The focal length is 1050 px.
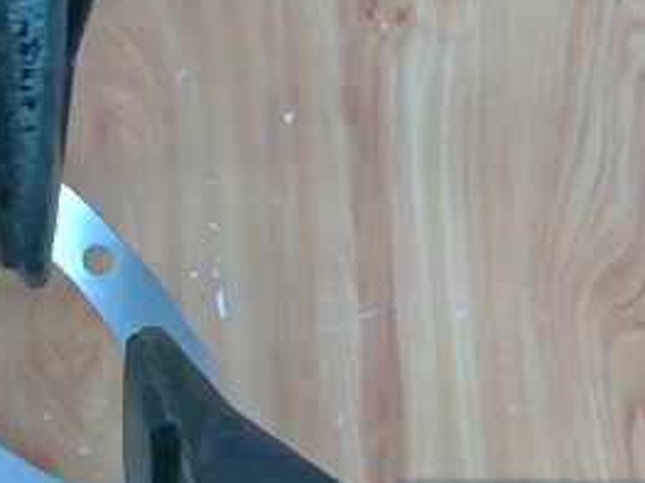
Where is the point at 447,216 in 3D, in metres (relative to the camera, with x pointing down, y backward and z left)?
(-0.009, -0.385, -0.041)

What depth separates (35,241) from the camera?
0.103 m

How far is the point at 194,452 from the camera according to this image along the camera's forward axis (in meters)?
0.093

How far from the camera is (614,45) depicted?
0.419 metres

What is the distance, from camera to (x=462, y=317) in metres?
0.380

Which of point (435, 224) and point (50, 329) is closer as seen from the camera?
point (50, 329)

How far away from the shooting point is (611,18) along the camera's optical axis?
0.420 metres

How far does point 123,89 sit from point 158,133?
1.9 cm

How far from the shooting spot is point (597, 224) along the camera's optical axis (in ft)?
1.322

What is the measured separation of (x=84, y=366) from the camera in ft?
1.099

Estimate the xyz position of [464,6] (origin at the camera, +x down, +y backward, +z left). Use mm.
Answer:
(-86, -402, -49)

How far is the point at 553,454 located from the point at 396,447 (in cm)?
5.5

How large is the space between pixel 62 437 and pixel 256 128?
4.89 inches

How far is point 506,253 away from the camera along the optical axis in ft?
1.279

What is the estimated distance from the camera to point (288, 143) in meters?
0.371

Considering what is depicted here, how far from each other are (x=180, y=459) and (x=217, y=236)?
26.7 centimetres

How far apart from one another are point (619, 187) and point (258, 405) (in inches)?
6.09

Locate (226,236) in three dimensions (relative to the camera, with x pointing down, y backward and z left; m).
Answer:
(-0.002, -0.358, 0.033)

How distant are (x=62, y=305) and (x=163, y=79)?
0.282 feet
